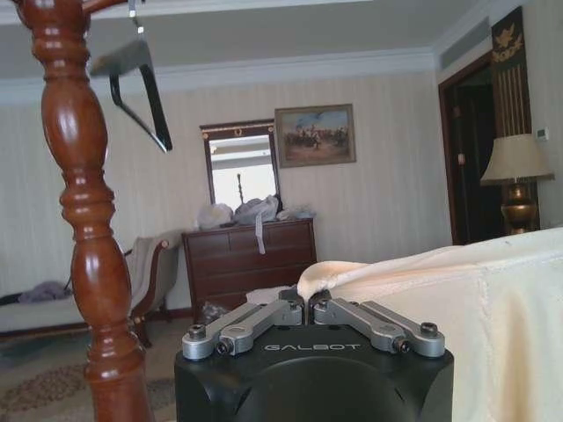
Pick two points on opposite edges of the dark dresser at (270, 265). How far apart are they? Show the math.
Actual size: about 114.4 cm
Endpoints: (188, 277), (316, 259)
Size in the image = sqrt((316 - 188)^2 + (277 - 259)^2) = 129 px
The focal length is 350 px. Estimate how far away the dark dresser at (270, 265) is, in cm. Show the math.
Depth = focal length * actual size / size in the image = 350 * 114.4 / 129 = 310.4 cm
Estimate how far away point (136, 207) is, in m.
3.487
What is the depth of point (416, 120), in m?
3.703
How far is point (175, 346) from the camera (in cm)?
273.2
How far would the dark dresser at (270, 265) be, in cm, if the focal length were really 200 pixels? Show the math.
Depth = focal length * actual size / size in the image = 200 * 114.4 / 129 = 177.4 cm
